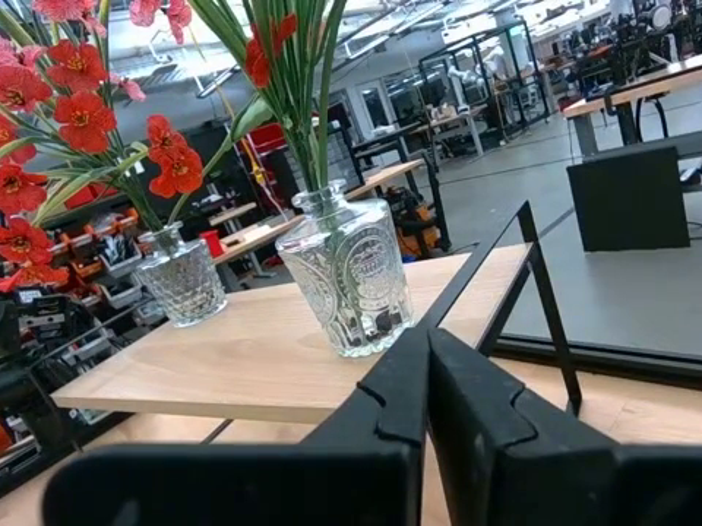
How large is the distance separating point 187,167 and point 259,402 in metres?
0.152

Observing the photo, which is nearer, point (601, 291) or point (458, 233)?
point (601, 291)

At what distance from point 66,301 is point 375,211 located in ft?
1.624

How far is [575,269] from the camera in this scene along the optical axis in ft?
8.352

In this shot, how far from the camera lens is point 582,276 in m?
2.446

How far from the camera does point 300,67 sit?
0.231m

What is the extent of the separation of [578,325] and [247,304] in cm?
192.5

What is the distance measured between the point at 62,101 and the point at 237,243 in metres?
2.441

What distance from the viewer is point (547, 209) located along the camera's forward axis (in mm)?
3557

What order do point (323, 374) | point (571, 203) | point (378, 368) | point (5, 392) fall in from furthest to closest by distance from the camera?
point (571, 203), point (5, 392), point (323, 374), point (378, 368)

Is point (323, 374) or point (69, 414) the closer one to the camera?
point (323, 374)

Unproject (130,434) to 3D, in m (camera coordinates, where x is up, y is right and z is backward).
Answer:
(-0.240, -0.306, -0.672)

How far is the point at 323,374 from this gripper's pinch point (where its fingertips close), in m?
0.190

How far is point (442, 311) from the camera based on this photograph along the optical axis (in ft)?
0.949

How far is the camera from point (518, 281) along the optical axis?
31.4 cm

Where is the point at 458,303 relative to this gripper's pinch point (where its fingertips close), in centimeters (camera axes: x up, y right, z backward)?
(-0.7, 5.5, -20.1)

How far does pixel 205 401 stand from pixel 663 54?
3.050m

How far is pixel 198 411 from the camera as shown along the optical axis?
31.7cm

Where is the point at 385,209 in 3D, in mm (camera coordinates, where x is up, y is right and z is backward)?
(30, 20, -267)

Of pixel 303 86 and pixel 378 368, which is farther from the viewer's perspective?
pixel 303 86

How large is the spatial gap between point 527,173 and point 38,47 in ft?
16.624

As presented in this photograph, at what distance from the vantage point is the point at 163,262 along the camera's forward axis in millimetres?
467

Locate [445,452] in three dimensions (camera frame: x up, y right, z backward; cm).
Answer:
(-3.5, 1.7, -8.5)

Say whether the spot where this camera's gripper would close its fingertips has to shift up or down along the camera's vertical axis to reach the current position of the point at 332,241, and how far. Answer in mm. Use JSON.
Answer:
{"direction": "up", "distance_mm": 31}

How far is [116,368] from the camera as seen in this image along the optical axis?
0.458 metres

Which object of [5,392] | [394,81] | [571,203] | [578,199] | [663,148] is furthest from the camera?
[394,81]

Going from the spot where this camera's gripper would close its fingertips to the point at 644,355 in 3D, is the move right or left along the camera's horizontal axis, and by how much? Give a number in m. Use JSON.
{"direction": "right", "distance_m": 0.233}
